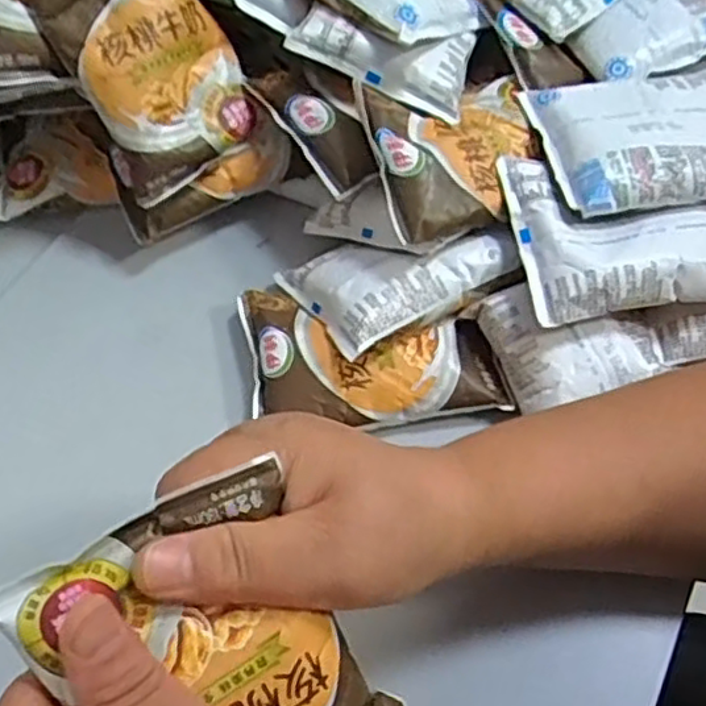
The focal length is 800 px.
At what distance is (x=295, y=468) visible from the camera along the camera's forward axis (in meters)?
0.265

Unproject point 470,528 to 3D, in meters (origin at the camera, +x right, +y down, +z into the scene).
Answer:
(0.042, 0.063, 0.280)

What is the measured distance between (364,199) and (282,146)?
2.70 inches

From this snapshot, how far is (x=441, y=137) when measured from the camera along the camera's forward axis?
428mm

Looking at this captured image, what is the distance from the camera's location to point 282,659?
258mm

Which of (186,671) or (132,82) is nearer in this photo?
(186,671)

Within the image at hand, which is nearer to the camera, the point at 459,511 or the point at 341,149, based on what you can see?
the point at 459,511

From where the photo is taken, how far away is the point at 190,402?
432 mm

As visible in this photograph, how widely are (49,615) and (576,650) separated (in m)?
0.215

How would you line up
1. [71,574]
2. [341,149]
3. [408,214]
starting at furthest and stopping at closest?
[341,149] > [408,214] > [71,574]

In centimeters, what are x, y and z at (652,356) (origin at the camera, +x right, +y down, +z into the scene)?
(15.3, 0.2, 39.9)

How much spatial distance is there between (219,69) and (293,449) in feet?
0.925

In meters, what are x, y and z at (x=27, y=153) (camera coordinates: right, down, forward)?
(-0.198, -0.121, 0.509)

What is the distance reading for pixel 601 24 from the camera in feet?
1.524

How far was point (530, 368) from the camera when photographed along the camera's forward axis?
15.42 inches

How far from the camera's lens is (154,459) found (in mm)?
417

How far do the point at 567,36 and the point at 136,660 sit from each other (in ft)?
1.326

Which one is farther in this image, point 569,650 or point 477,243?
point 477,243

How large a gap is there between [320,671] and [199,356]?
22.2 centimetres

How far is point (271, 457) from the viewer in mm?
261

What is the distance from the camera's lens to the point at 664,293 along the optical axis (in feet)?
1.258

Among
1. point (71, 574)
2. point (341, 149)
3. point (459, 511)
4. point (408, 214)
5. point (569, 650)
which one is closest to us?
point (71, 574)

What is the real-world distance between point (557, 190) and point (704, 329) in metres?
0.105
